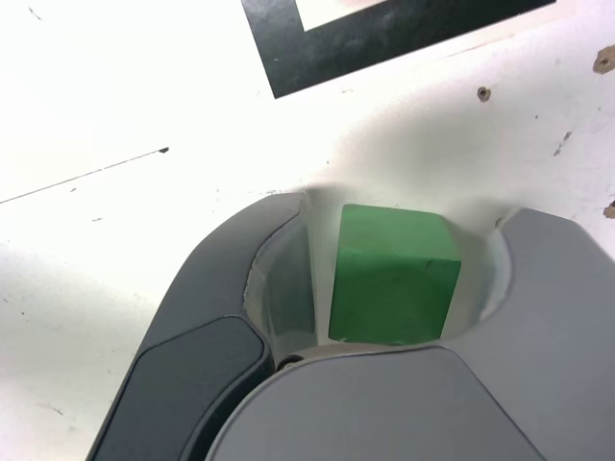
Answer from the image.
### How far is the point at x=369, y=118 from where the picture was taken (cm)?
I'd estimate 14.1 centimeters.

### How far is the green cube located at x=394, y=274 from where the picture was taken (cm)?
I'd estimate 11.9 centimeters.

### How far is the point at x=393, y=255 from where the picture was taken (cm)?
I'd estimate 11.8 centimeters.

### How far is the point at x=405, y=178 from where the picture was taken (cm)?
I'd estimate 14.9 centimeters.

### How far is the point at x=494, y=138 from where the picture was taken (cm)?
I'd estimate 13.8 centimeters.

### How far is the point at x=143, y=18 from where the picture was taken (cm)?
I'd estimate 13.6 centimeters.

